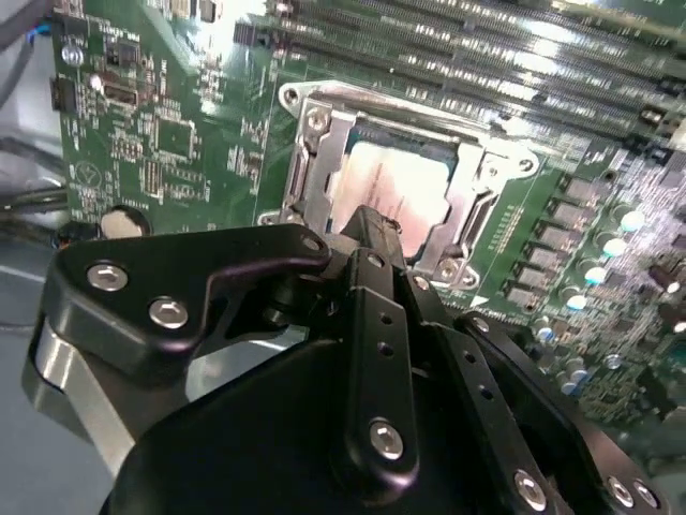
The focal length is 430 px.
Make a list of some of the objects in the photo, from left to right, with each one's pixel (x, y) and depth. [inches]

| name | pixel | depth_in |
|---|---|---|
| black cable | [51, 162] | 8.2 |
| black cable | [57, 204] | 8.4 |
| black cable | [60, 191] | 8.4 |
| green circuit board | [172, 113] | 6.8 |
| metal CPU socket bracket | [327, 114] | 6.3 |
| silver CPU processor | [442, 176] | 6.5 |
| cylindrical capacitor | [541, 329] | 7.7 |
| cylindrical capacitor | [567, 386] | 8.2 |
| cylindrical capacitor | [572, 297] | 7.3 |
| cylindrical capacitor | [576, 369] | 8.0 |
| cylindrical capacitor | [593, 271] | 6.9 |
| cylindrical capacitor | [611, 245] | 6.7 |
| cylindrical capacitor | [629, 219] | 6.4 |
| cylindrical capacitor | [662, 277] | 6.9 |
| cylindrical capacitor | [674, 318] | 7.1 |

